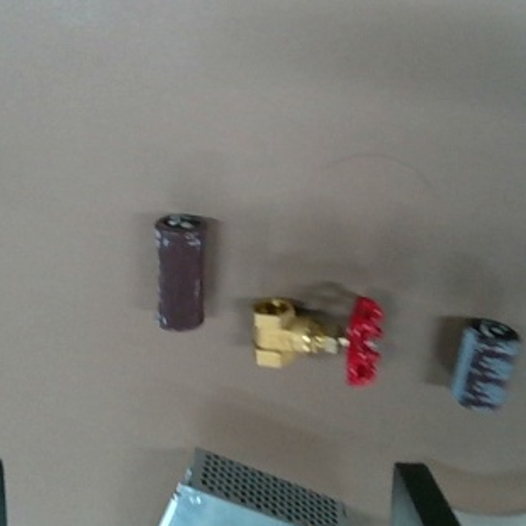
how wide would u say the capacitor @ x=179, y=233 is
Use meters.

I'd put it at 0.023 meters.

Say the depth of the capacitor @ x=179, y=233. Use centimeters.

I'd say 35.7 centimeters.

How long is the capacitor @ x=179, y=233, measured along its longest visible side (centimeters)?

6.6 centimeters end to end.

